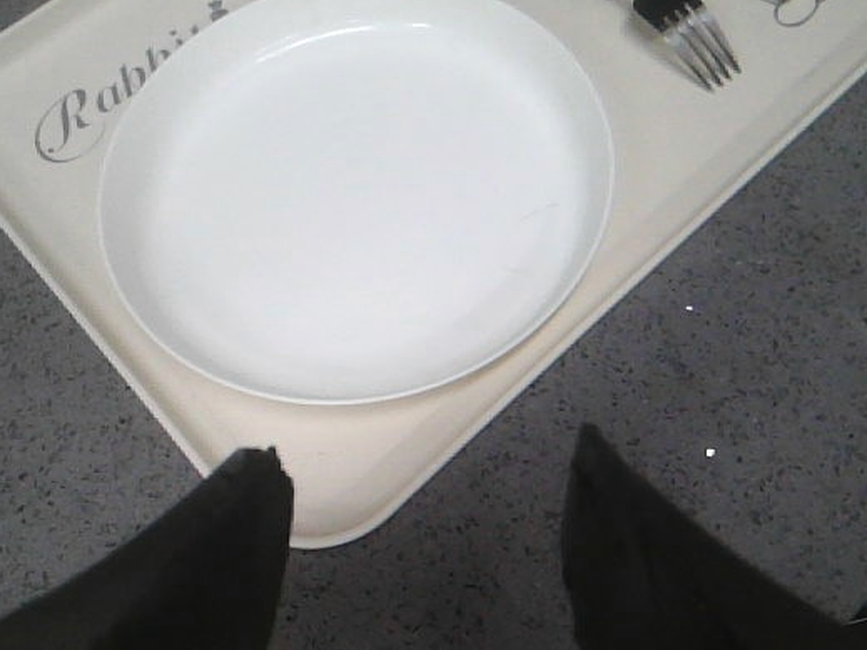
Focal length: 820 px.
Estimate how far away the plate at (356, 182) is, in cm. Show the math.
Real span ≈ 18.2 cm
Edges: (101, 190), (610, 190)
Apparent span = 610 - 101 = 509 px
Distance = focal length · real span / apparent span = 820 · 18.2 / 509 = 29.3 cm
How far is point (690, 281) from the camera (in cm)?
28.5
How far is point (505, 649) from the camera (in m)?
0.24
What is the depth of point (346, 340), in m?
0.28
